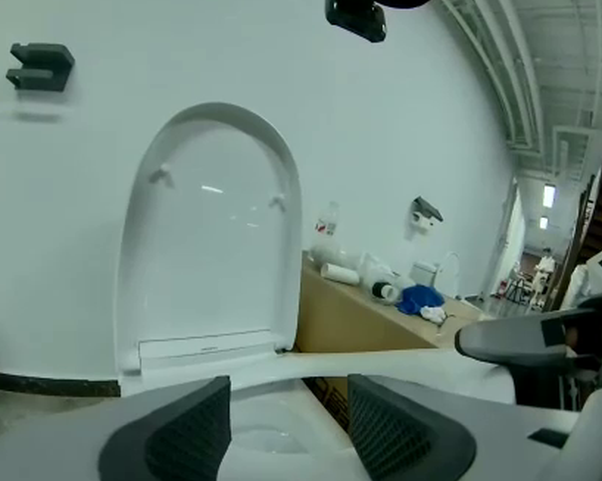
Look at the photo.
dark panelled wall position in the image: can't see any dark panelled wall
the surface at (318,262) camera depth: 25.7 in
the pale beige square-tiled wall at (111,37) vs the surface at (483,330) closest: not visible
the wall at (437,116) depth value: 48.0 in
